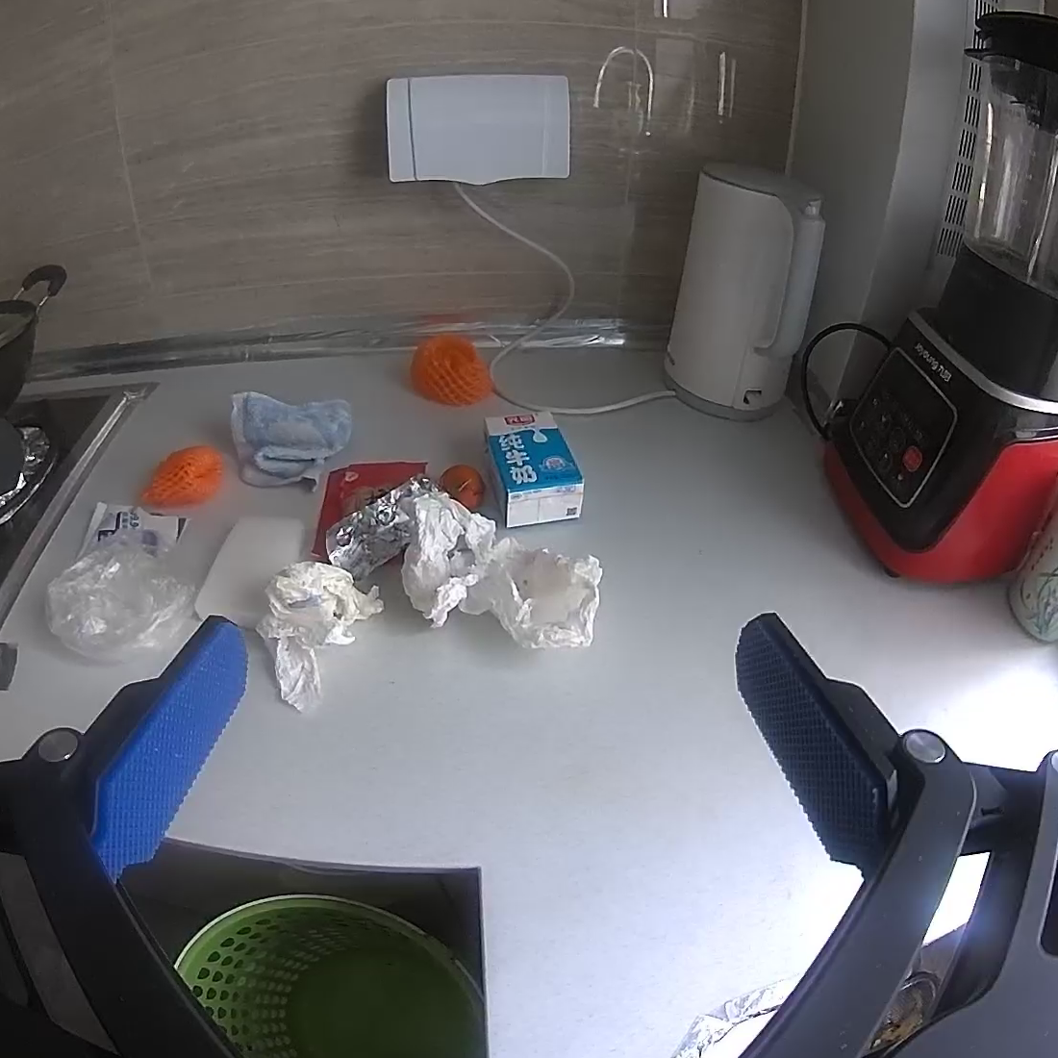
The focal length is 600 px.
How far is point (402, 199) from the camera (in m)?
0.622
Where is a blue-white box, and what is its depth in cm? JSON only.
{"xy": [537, 478], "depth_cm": 47.0}
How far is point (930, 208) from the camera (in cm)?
42.6
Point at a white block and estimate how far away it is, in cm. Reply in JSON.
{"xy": [472, 127], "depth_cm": 53.0}
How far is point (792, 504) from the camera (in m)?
0.504
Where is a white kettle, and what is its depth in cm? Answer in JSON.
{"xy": [756, 236], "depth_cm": 48.6}
